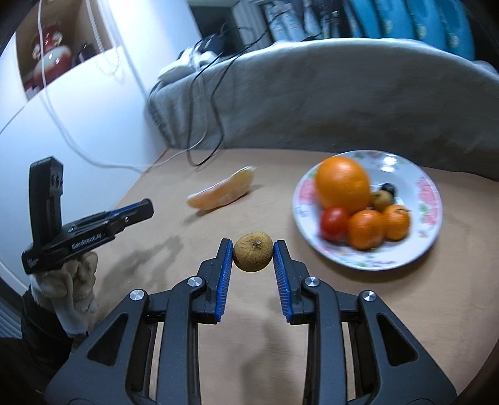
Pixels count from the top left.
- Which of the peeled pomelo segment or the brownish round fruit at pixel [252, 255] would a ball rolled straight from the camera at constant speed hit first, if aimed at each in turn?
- the brownish round fruit
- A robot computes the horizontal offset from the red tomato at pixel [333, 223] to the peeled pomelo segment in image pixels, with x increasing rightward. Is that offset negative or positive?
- negative
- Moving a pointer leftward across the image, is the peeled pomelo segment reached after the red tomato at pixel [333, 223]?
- yes
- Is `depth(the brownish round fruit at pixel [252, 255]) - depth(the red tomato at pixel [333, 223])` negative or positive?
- negative
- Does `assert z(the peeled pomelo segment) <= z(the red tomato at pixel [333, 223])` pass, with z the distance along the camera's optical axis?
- no
